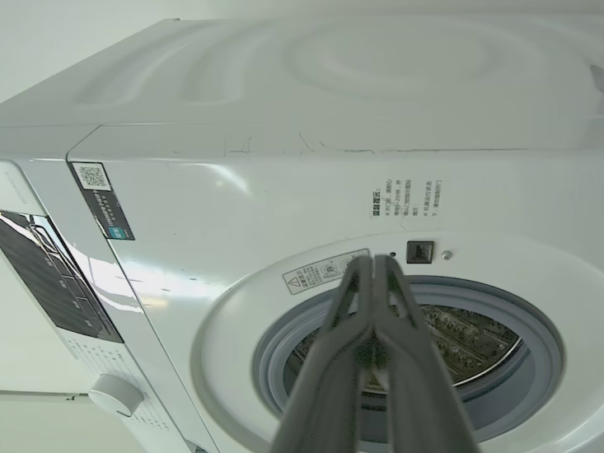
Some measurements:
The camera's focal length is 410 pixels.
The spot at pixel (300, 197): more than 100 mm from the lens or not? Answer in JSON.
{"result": true}
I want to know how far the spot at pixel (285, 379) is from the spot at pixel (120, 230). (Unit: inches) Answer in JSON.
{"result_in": 9.6}
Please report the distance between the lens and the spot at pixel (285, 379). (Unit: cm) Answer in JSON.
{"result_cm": 46.1}
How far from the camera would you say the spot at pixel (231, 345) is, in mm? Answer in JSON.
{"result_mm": 426}
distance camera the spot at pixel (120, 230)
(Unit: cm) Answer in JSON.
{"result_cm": 33.0}
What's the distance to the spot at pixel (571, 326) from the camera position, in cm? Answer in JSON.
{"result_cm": 35.7}
